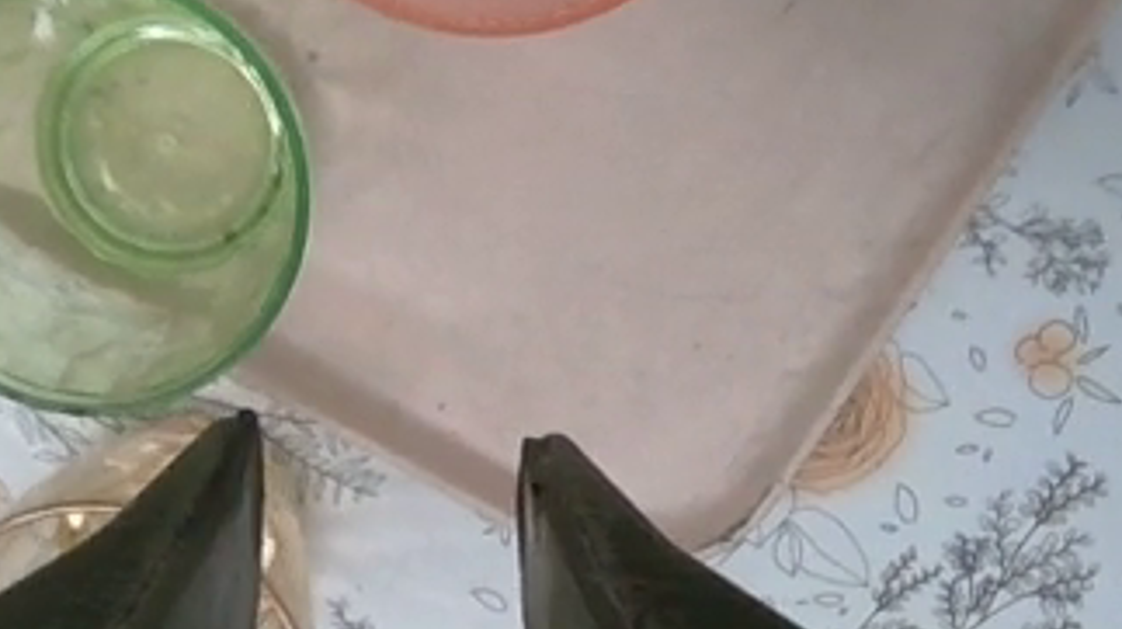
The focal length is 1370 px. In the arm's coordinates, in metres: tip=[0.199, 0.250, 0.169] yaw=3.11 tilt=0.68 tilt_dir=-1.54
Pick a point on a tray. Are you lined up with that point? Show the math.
Tray: at (779, 151)
Where the gripper would land, going straight down: (438, 241)
Gap right in the picture: about 0.072 m
Gap up in the picture: about 0.020 m
Picture right, in the arm's axes = (cos(yaw), sin(yaw)) = (cos(3.11), sin(3.11)) = (-1.000, 0.032)
Picture up, in the arm's axes = (-sin(yaw), cos(yaw)) = (-0.032, -1.000)
Move = gap right * picture right + gap up * picture up = 0.072 * (-1.000, 0.032) + 0.020 * (-0.032, -1.000) = (-0.073, -0.018) m
New position = tip + move = (0.199, 0.250) + (-0.073, -0.018) = (0.126, 0.232) m
Distance to move = sqrt((-0.073)^2 + (-0.018)^2) = 0.075 m
Lined up (within 0.02 m)? 0.075 >= 0.02, so no
